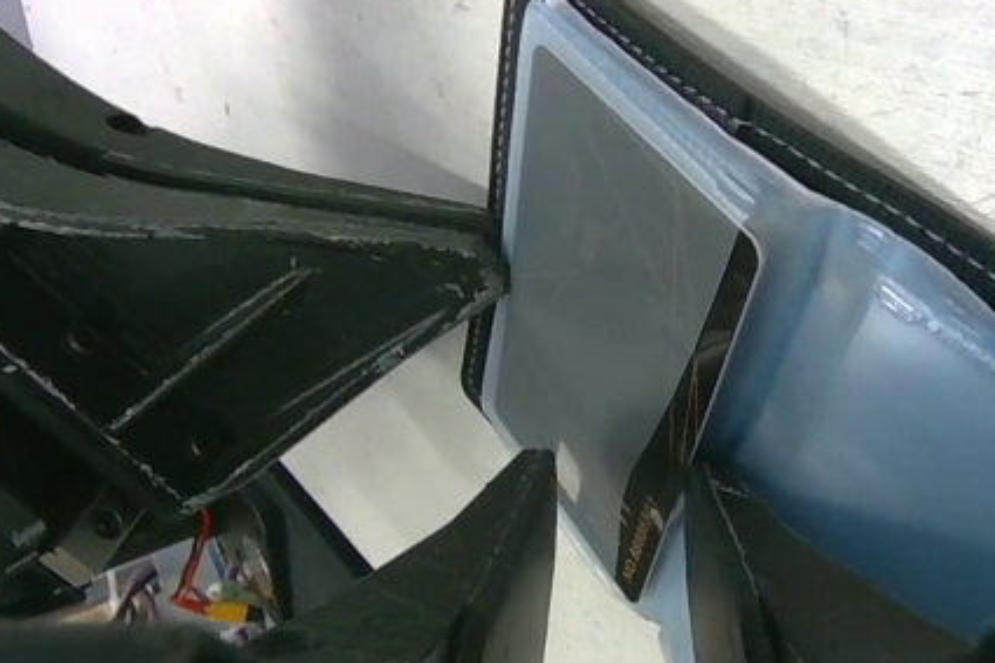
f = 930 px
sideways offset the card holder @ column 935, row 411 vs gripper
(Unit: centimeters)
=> right by 3.7cm
